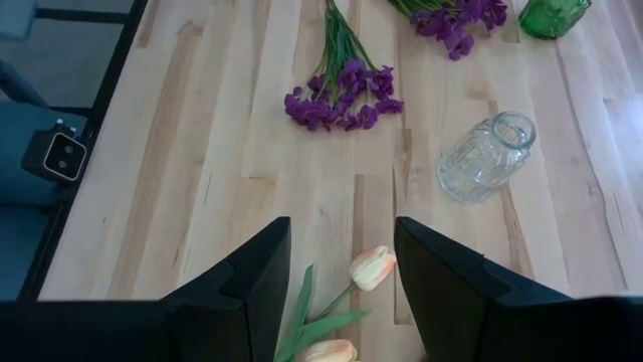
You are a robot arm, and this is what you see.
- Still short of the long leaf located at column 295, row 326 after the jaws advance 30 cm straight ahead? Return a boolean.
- False
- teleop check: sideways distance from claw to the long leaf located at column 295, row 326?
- Left by 3.3 cm.
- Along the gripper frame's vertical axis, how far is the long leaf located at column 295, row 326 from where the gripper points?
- Down by 18.1 cm.
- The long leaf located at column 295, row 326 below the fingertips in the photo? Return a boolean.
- True.
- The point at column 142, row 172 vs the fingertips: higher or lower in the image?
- Higher.
